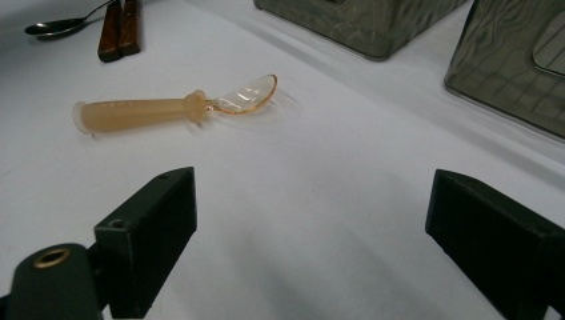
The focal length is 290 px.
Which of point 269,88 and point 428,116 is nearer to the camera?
point 428,116

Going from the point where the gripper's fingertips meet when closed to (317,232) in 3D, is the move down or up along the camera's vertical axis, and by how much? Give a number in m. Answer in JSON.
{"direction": "down", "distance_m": 0.025}

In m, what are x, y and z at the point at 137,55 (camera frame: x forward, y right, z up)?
(0.247, -0.123, 0.091)

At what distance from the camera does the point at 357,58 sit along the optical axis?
209 mm

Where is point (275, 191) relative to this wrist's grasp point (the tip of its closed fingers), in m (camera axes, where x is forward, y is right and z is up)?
(0.038, -0.012, -0.008)

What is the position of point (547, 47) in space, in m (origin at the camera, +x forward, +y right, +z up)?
(0.132, 0.121, 0.052)

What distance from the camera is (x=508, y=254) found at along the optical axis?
65mm

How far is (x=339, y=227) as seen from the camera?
0.440ft

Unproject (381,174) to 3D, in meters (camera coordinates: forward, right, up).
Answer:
(0.149, 0.052, -0.007)

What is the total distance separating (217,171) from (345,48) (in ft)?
0.444

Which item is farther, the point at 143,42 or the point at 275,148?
the point at 143,42

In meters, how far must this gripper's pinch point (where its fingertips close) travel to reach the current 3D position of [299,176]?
0.041

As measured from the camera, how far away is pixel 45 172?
177 millimetres

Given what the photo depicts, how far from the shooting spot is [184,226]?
84 mm

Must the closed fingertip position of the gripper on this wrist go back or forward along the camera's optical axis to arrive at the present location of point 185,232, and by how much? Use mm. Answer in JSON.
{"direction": "back", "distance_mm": 27}

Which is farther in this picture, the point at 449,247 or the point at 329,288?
the point at 329,288

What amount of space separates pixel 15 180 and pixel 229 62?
0.159m

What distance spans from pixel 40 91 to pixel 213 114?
15.5 centimetres

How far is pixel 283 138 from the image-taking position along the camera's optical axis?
0.171 meters

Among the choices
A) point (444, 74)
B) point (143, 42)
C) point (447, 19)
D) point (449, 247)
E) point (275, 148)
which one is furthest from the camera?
point (143, 42)

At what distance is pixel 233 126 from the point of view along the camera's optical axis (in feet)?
0.598

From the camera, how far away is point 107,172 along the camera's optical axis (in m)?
0.171

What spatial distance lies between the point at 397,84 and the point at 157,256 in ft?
0.572

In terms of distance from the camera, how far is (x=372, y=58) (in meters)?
0.204

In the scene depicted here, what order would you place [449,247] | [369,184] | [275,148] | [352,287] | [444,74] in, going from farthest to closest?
1. [444,74]
2. [275,148]
3. [369,184]
4. [352,287]
5. [449,247]

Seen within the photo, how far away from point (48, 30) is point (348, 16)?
0.284 m

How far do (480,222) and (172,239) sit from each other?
0.262 feet
